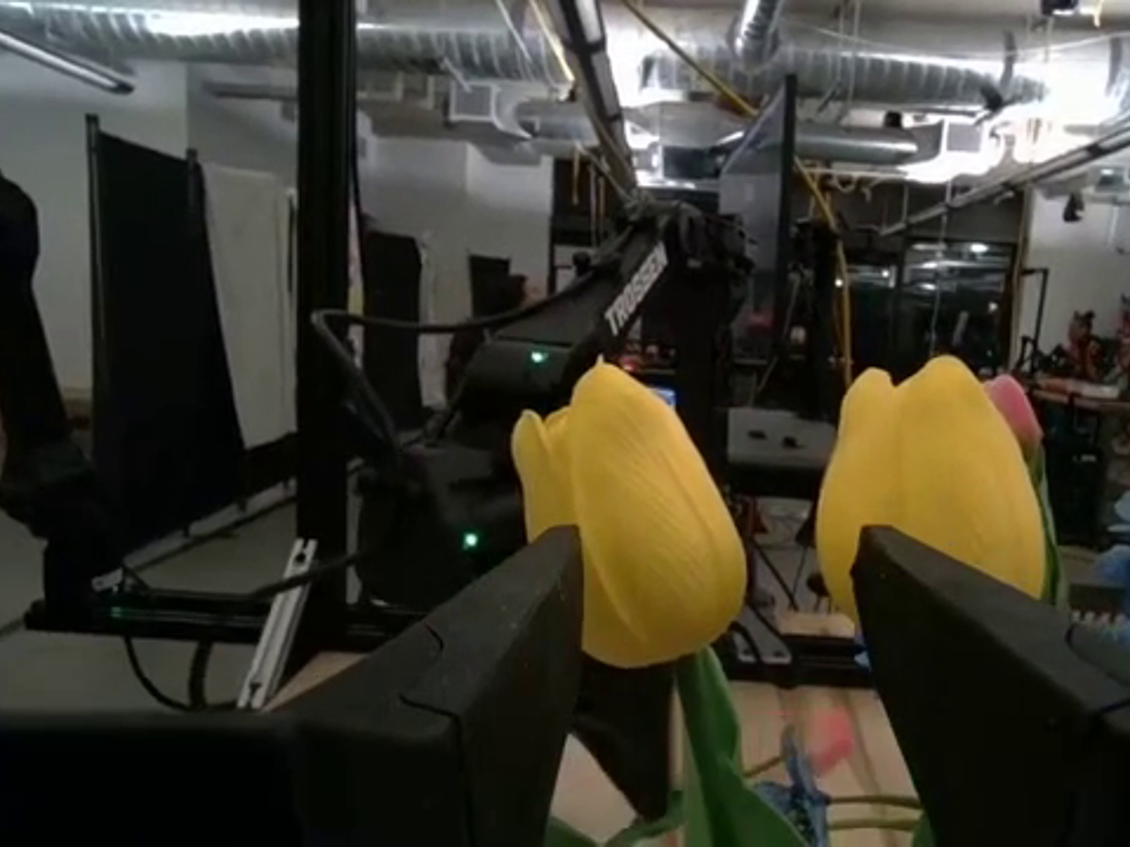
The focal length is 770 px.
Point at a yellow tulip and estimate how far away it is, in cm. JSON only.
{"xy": [613, 471], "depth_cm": 11.3}
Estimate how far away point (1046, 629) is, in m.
0.072
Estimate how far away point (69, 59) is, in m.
4.047
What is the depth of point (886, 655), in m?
0.095
